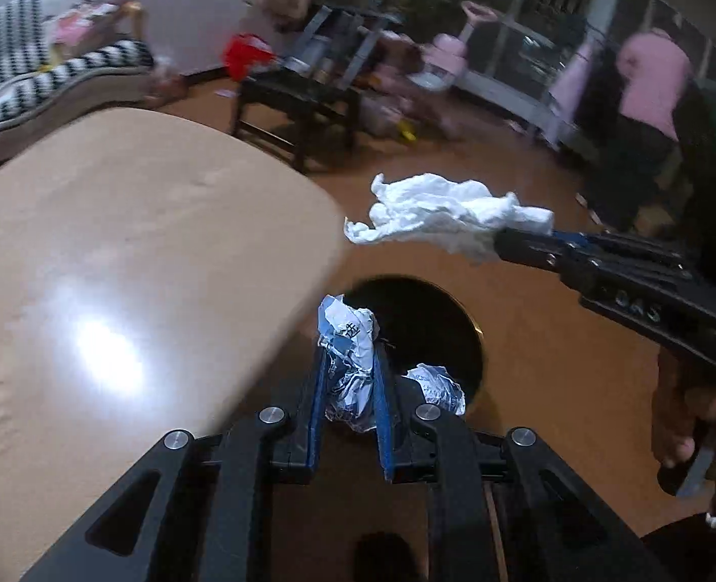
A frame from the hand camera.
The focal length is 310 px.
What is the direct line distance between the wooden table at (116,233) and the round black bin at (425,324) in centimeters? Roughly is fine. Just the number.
48
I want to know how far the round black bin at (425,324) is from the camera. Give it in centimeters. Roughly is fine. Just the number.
54
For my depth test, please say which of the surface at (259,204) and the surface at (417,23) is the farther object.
surface at (417,23)
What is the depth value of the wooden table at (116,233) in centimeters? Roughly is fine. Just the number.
18
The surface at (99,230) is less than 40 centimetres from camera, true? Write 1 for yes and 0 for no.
1
